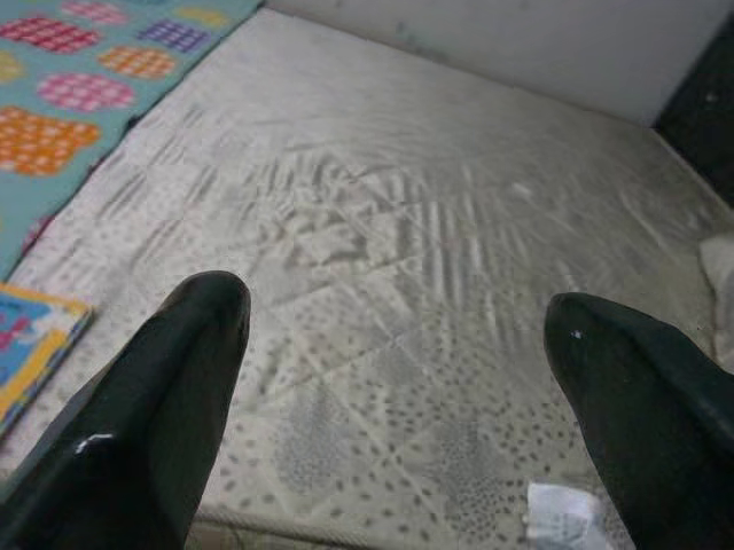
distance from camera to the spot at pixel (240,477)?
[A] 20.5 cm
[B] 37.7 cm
B
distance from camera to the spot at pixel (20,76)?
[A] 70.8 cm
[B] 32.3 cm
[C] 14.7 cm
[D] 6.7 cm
A
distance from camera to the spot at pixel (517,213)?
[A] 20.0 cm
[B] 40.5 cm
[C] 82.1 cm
C
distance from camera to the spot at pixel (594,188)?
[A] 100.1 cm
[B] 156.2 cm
A
